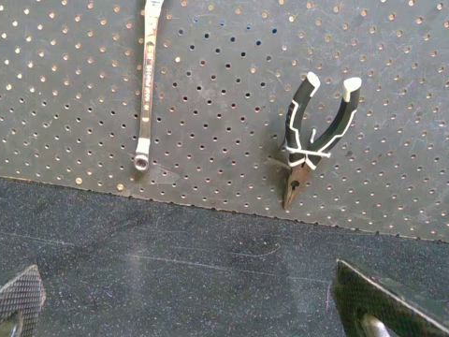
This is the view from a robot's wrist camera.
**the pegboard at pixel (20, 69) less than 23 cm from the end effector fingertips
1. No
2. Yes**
1

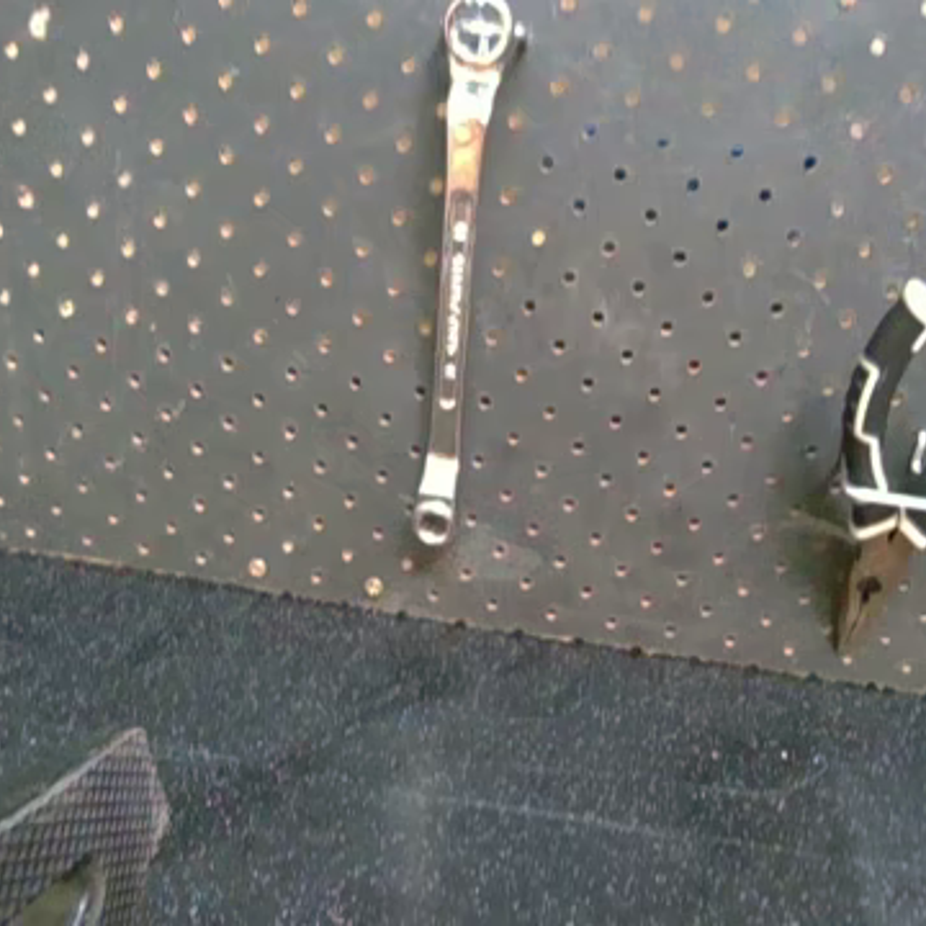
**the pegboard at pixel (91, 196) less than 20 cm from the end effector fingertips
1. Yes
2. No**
2

